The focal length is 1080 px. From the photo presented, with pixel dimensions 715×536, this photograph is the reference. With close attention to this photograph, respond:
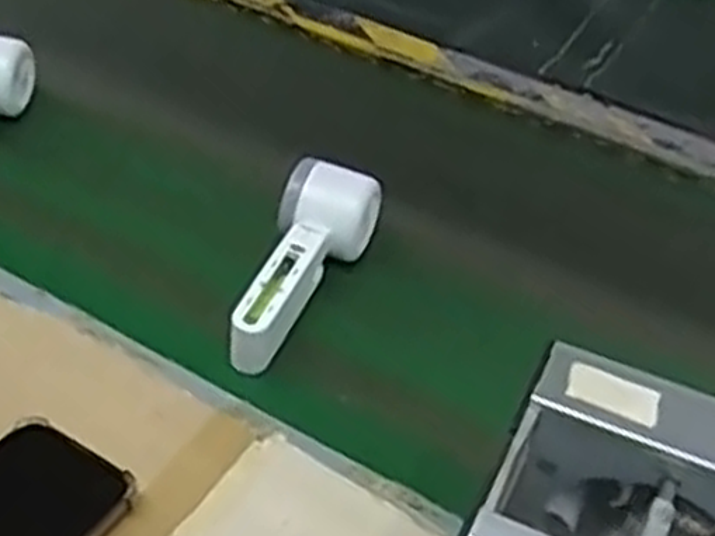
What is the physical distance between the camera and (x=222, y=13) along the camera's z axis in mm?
1072

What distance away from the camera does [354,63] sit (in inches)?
39.65

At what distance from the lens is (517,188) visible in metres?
0.913

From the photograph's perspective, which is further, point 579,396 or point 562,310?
point 562,310

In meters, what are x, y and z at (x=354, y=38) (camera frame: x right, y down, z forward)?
(-0.003, -0.220, 1.035)

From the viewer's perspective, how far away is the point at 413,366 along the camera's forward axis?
0.903m

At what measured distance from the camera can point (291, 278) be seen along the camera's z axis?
0.659 m

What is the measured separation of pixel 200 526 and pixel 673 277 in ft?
1.619

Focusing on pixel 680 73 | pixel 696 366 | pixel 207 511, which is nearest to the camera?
pixel 207 511

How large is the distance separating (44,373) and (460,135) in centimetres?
46.7

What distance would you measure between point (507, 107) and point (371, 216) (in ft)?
0.903

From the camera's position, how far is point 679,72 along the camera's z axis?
3.349 feet

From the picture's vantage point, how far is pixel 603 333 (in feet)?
2.934

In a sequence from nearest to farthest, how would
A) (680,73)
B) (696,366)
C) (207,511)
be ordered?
(207,511) → (696,366) → (680,73)

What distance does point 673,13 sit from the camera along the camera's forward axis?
3.659 ft

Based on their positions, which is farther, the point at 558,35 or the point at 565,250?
the point at 558,35

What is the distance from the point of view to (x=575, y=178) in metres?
0.915

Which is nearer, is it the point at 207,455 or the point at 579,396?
the point at 579,396

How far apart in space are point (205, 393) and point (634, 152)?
0.467 metres

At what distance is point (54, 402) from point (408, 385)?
379 millimetres

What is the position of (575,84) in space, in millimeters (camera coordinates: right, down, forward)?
(197, -166, 991)

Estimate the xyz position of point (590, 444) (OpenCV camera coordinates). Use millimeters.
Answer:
(94, 71, 442)

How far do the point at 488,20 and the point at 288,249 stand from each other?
0.507 m
